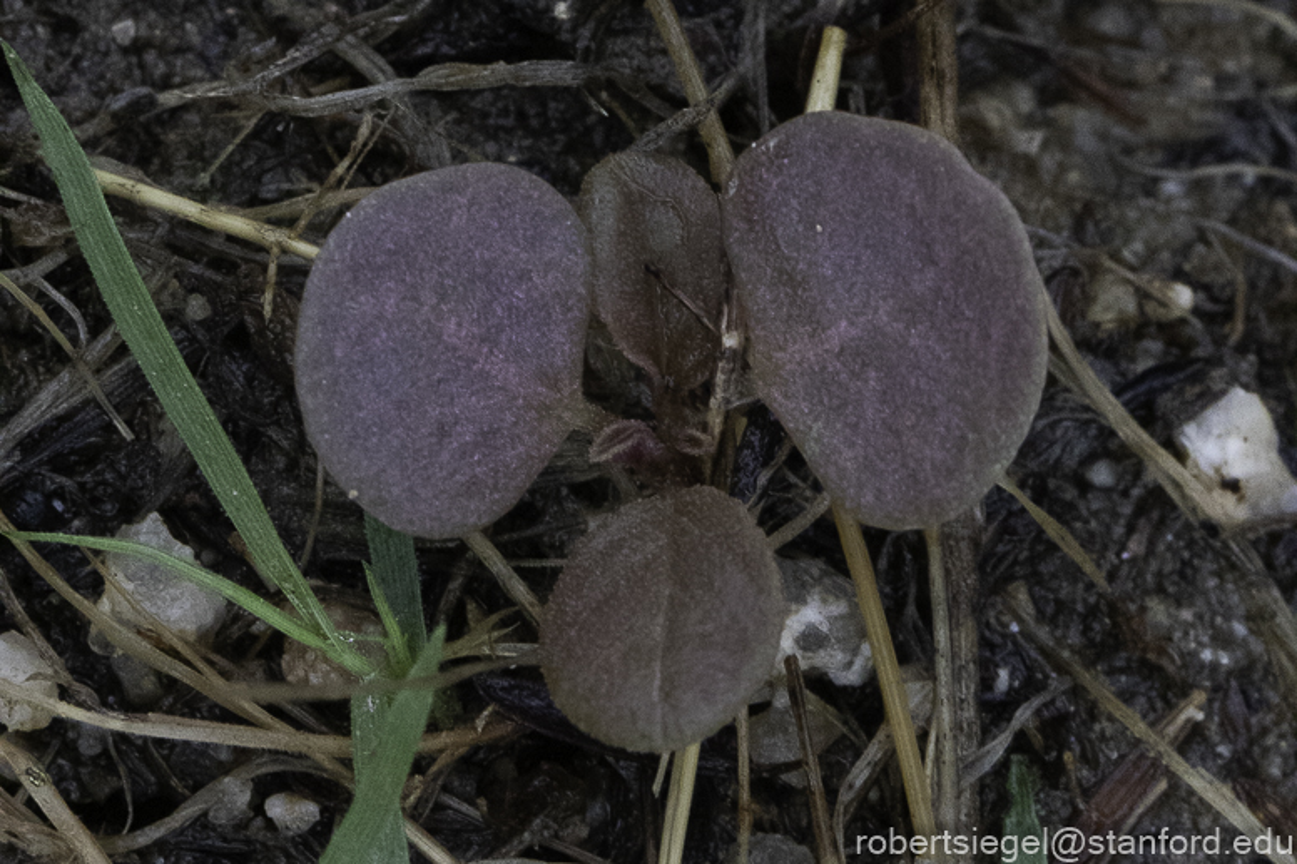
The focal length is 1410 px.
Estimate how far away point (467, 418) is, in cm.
5.6
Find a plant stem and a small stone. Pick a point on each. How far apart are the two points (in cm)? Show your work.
Plant stem: pixel (886, 672), depth: about 5.9 cm
Small stone: pixel (161, 587), depth: about 5.9 cm
Gap in the image plane: about 3.1 cm
Depth gap = 5.9 - 5.9 = 0.0 cm
Distance = sqrt(gap in the image plane^2 + depth gap^2) = sqrt(3.1^2 + 0.0^2) = 3.1 cm
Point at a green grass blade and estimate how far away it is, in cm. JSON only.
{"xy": [396, 579], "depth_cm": 5.9}
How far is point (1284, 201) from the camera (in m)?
0.074
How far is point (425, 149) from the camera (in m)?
0.063
